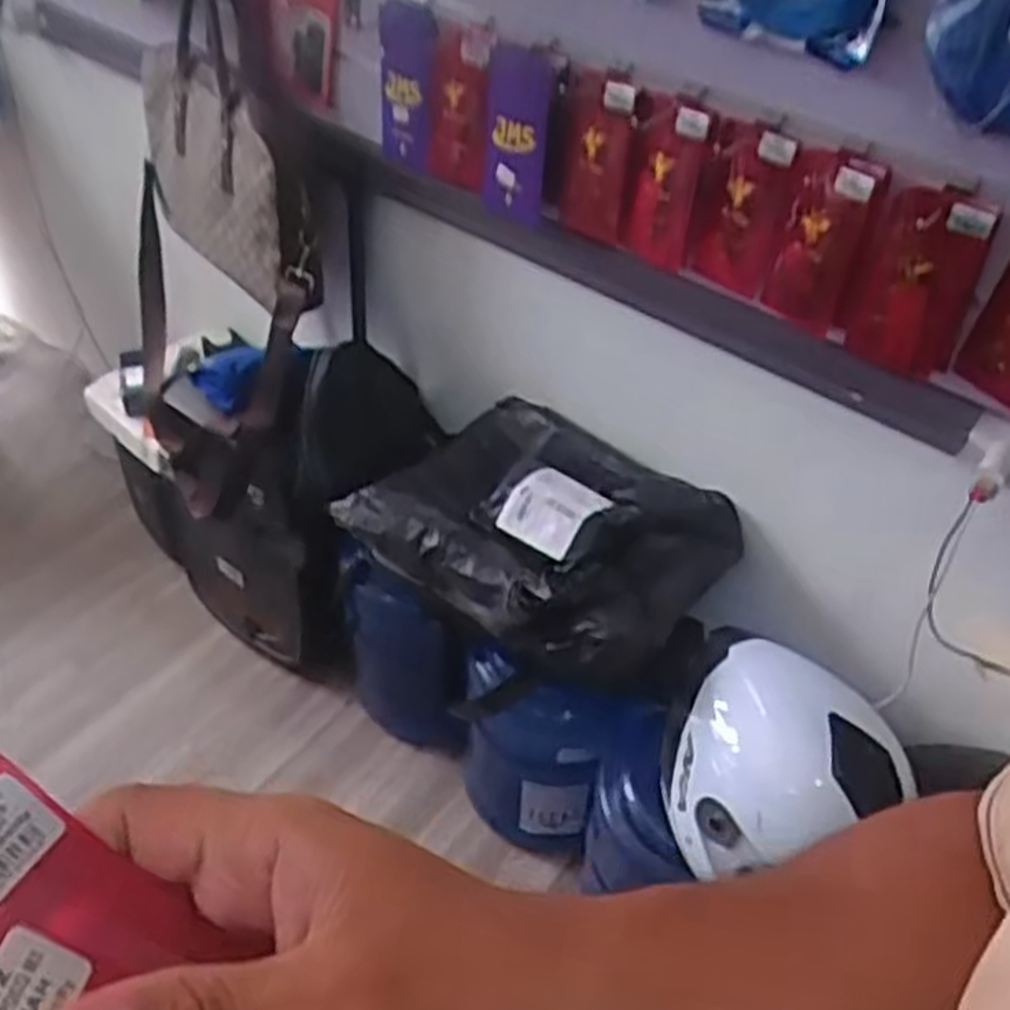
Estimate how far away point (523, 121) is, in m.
0.999
